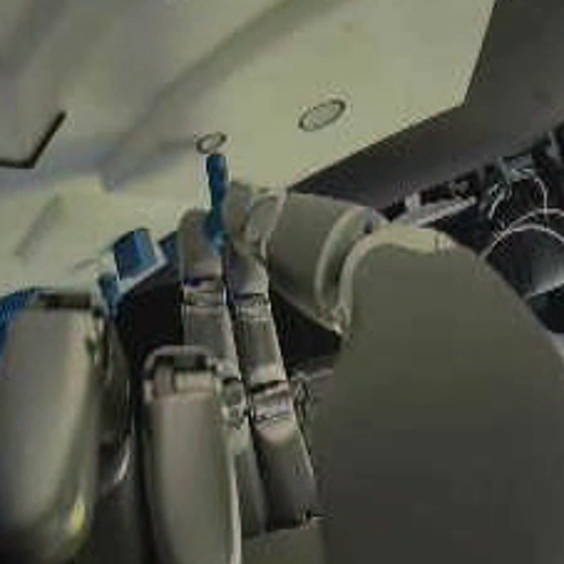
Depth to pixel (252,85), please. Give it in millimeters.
107 mm
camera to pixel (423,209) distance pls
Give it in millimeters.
1336 mm
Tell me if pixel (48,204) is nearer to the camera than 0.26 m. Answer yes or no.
yes
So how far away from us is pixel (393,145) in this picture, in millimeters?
253 mm
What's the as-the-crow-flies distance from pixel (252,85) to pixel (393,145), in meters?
0.181 m
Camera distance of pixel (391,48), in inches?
4.7 in
